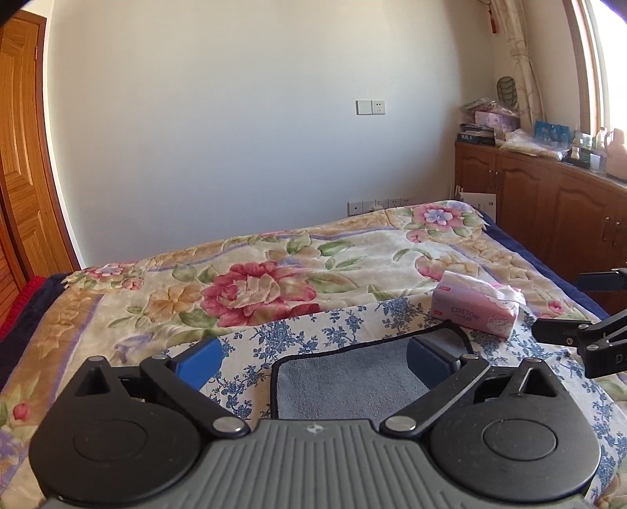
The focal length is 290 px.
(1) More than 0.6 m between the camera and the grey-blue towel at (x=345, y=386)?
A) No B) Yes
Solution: A
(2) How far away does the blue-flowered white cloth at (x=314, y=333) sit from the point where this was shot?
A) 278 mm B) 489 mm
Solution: B
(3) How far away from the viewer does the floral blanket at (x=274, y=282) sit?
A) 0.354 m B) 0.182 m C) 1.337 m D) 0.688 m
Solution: D
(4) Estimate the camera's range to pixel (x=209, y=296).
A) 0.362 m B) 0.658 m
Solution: B
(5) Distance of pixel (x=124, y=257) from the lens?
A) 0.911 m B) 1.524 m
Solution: B
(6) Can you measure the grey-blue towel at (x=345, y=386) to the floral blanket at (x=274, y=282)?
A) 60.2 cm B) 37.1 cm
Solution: B
